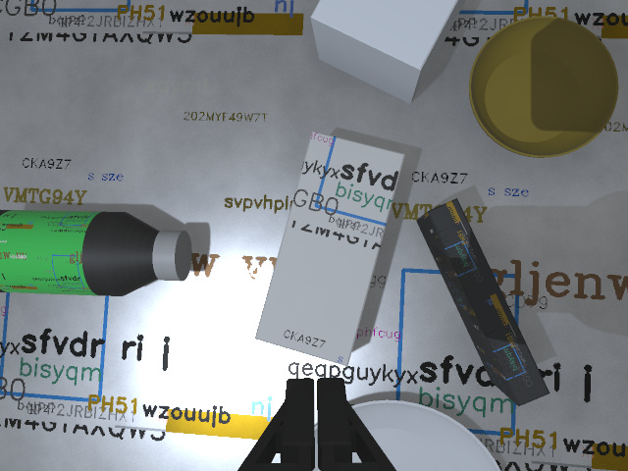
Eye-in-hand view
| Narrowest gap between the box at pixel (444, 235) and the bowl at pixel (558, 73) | 5cm |
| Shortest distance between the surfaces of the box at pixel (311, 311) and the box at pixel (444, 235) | 2cm |
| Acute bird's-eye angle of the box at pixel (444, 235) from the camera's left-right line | 66 degrees |
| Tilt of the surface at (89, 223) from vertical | 47 degrees |
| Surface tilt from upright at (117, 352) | 90 degrees |
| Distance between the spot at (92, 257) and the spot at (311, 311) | 12cm |
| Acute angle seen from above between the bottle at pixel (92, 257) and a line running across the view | 2 degrees |
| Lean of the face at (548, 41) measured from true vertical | 41 degrees |
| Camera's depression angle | 84 degrees |
